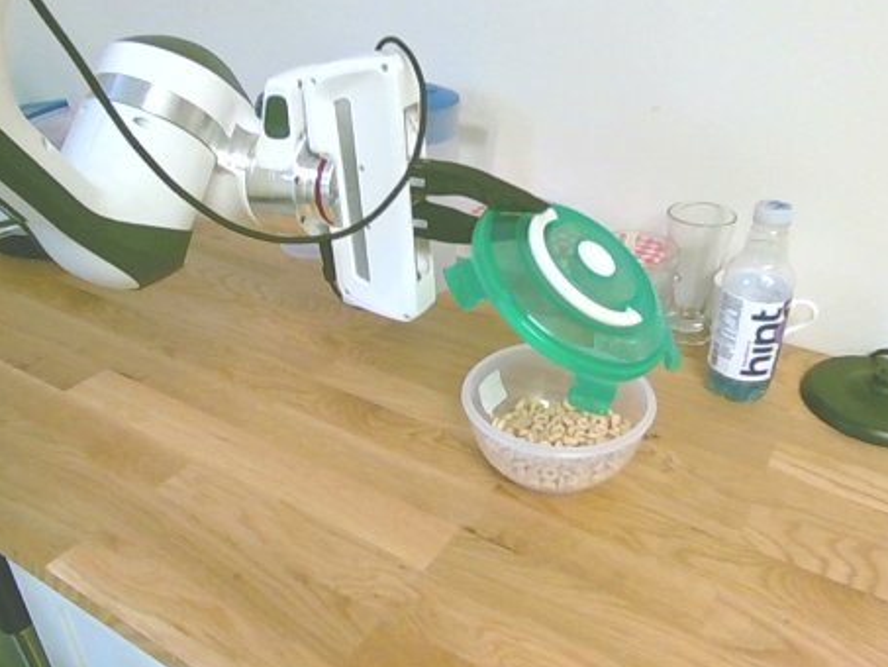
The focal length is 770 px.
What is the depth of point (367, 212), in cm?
57.1
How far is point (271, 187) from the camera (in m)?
0.567
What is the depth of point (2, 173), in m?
0.405
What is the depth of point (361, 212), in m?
0.574
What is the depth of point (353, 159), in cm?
55.3
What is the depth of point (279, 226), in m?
0.588
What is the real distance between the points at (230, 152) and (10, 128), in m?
0.189
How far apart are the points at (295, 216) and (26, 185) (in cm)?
19.0
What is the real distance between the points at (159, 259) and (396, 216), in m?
0.166
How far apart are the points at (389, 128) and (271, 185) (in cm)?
10.4
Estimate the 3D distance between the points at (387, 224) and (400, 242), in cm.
1.6
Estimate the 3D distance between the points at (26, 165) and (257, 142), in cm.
19.1
